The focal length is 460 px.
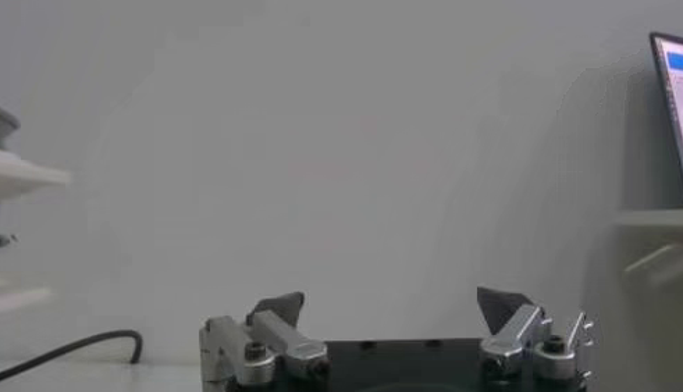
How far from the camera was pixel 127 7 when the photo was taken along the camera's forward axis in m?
0.54

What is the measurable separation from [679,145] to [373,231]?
1.243ft

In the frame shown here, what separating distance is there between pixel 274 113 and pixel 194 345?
28.3 centimetres

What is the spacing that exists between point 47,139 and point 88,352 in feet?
0.78

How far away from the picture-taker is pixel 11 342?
522 millimetres

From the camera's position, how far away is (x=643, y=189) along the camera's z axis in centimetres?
59.4

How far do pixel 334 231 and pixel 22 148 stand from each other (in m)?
0.35

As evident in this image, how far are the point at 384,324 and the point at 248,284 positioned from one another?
0.557 ft

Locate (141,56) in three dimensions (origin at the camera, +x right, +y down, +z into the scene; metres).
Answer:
(-0.225, -0.158, 0.538)

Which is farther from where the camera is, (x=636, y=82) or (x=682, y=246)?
(x=636, y=82)

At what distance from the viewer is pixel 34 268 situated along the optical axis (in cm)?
52.5

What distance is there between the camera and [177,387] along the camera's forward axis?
1.528 ft

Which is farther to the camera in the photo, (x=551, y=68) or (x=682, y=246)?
(x=551, y=68)

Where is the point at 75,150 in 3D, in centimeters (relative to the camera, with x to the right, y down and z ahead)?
(-29.3, -5.0, 53.2)

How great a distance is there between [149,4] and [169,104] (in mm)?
115

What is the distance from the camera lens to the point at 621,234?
584 millimetres

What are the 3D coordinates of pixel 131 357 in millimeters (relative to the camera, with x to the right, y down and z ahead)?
(-233, 181, 527)

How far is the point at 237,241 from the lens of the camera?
54.4 centimetres

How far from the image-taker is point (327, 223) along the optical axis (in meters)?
0.55

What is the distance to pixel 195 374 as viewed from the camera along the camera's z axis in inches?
19.82
